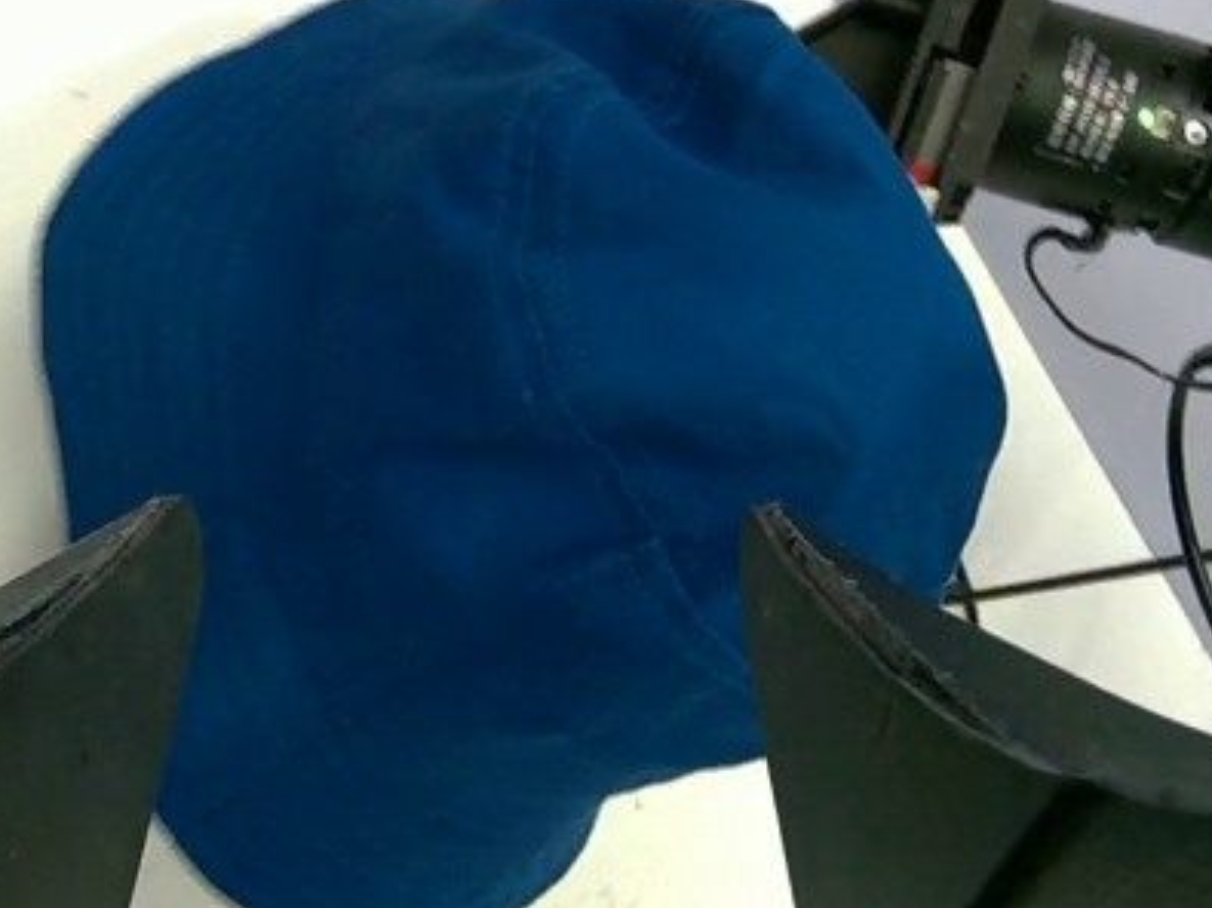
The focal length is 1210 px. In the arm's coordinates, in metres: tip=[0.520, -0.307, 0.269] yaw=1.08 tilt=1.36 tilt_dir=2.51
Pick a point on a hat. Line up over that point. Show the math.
Hat: pixel (523, 375)
Where the gripper would land: (33, 751)
Gap right in the image ≈ 0.022 m
Gap up in the image ≈ 0.037 m
Image right, in the arm's axes = (cos(yaw), sin(yaw)) = (cos(1.08), sin(1.08)) = (0.471, 0.882)
Image up, in the arm's axes = (-sin(yaw), cos(yaw)) = (-0.882, 0.471)
Move = gap right × image right + gap up × image up = 0.022 × (0.471, 0.882) + 0.037 × (-0.882, 0.471) = (-0.022, 0.037) m
Goal = tip + move = (0.520, -0.307) + (-0.022, 0.037) = (0.498, -0.270) m
Distance to move = √((-0.022)² + 0.037²) = 0.043 m
Lined up already (within 0.02 m)? 0.043 ≥ 0.02, so no
